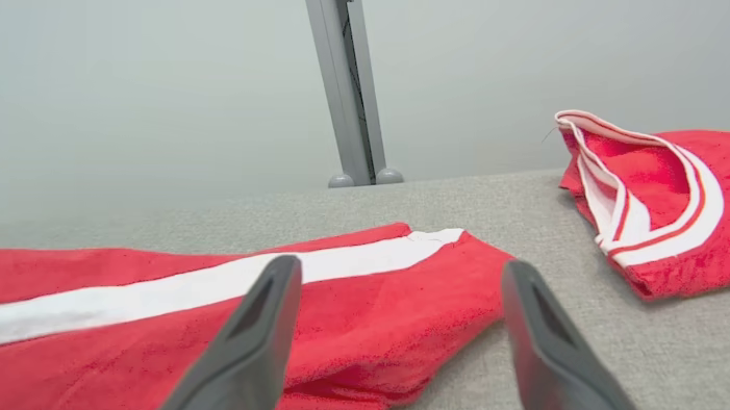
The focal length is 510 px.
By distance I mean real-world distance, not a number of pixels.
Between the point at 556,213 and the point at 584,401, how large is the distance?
0.952ft

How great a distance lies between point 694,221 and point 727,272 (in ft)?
0.111

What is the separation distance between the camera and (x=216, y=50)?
67.9 cm

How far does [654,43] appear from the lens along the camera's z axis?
0.597m

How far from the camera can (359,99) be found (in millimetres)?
701

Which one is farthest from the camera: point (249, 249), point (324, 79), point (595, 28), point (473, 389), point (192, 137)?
point (192, 137)

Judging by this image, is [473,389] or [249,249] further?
[249,249]

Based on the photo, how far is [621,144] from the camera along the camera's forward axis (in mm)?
347

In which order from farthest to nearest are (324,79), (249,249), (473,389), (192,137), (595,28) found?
(192,137), (324,79), (595,28), (249,249), (473,389)

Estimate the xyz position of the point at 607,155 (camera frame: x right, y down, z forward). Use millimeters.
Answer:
(168, -35, 345)

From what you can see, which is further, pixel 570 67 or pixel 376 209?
pixel 570 67

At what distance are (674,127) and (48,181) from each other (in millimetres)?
908

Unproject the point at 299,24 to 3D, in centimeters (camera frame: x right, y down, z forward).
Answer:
(-8.0, -22.1, 65.0)

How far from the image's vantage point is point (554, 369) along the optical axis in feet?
0.247

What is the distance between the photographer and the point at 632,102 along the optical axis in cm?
63.4

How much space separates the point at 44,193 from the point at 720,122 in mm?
982

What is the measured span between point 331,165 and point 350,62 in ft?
0.471

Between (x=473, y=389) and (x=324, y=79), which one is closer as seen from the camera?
(x=473, y=389)

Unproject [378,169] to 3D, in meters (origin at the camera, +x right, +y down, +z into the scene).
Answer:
(0.019, -0.052, 0.737)

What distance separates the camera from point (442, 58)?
0.646m

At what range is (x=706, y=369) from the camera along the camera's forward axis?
8.10 inches

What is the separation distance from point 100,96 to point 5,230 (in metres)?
0.304

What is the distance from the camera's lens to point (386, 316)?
0.242 m
